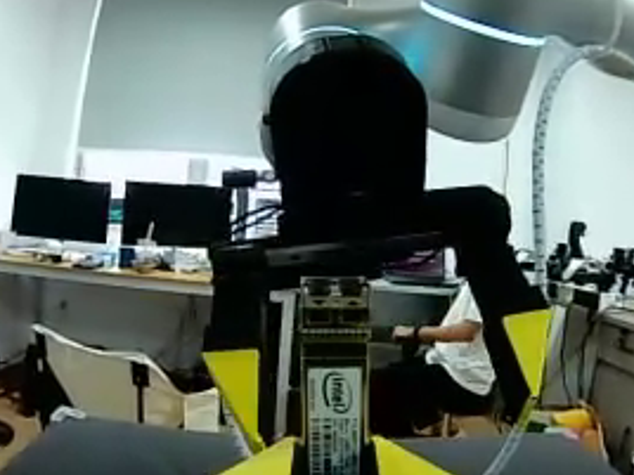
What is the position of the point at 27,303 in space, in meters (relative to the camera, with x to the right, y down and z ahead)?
(-1.890, 0.415, 2.834)

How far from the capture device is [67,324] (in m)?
2.865

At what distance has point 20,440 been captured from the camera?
1780 millimetres

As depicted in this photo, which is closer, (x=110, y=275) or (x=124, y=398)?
(x=124, y=398)

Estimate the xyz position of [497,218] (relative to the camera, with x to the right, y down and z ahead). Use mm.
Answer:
(80, -9, 209)

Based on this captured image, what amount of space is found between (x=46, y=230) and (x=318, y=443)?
291.8 centimetres

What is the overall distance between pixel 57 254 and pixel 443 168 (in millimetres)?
2310

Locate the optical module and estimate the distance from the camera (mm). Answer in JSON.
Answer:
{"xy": [334, 412], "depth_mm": 110}

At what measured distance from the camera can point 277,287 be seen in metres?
0.223

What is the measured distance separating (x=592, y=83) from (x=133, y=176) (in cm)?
311.5

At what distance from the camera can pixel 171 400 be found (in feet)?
4.168

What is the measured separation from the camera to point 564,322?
7.030 ft

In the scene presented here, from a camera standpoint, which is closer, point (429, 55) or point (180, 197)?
point (429, 55)

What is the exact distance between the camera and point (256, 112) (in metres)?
2.944

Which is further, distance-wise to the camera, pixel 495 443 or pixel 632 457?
pixel 632 457

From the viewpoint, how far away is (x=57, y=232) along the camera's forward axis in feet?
8.501

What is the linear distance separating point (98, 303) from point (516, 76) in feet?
9.824

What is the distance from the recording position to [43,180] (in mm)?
2576
